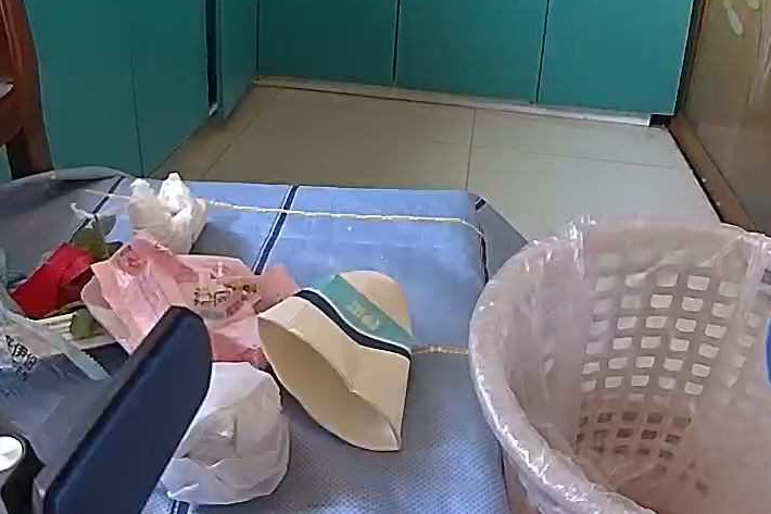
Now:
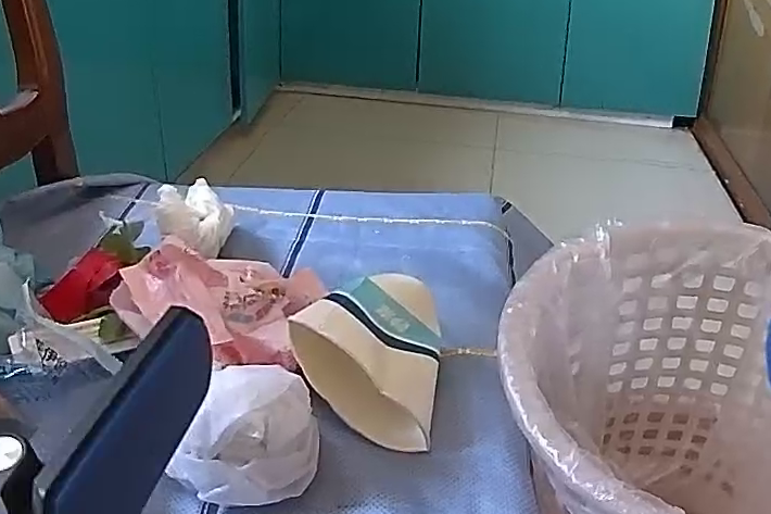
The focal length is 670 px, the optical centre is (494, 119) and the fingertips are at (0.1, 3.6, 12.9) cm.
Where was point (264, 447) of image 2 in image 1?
[233, 445]
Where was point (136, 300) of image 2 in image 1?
[106, 296]
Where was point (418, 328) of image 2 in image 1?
[389, 326]
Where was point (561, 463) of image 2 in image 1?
[532, 464]
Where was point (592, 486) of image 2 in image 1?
[563, 487]
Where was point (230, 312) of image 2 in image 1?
[201, 309]
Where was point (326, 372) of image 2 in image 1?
[296, 370]
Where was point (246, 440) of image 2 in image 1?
[215, 438]
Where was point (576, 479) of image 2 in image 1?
[547, 480]
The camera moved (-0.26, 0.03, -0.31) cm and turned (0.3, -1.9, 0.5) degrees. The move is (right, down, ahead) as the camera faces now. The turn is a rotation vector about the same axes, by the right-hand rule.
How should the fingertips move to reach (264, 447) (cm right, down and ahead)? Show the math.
In image 1: (233, 445)
Lens distortion: too large to triangulate
Depth ≈ 24.8 cm
Right of the camera ≈ -9.8 cm
Down from the camera ≈ 13.9 cm
From the fingertips = (right, down, depth) - fingertips = (-9.8, 13.9, 24.8) - (0.1, 3.6, 12.9) = (-9.9, 10.3, 11.9) cm
Between the fingers? no
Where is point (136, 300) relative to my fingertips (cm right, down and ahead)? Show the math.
In image 1: (106, 296)
Lens distortion: too large to triangulate
Depth ≈ 30.5 cm
Right of the camera ≈ -18.7 cm
Down from the camera ≈ 9.5 cm
From the fingertips = (right, down, depth) - fingertips = (-18.7, 9.5, 30.5) - (0.1, 3.6, 12.9) = (-18.8, 5.9, 17.6) cm
Between the fingers? no
